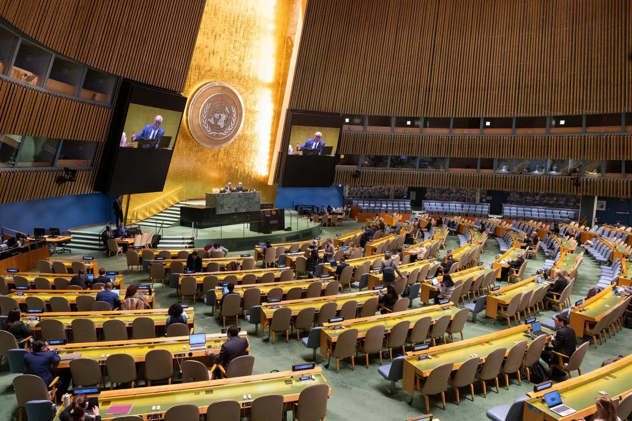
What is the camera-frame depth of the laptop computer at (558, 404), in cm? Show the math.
Edges: (546, 392), (567, 415)
Physical size across the line of sight ≈ 32.1 cm
Size in pixels = √((567 - 546)² + (415 - 392)²) = 31 px
Focal length ≈ 440 px
Depth = focal length × physical size / size in pixels = 440 × 32.1 / 31 = 455.6 cm
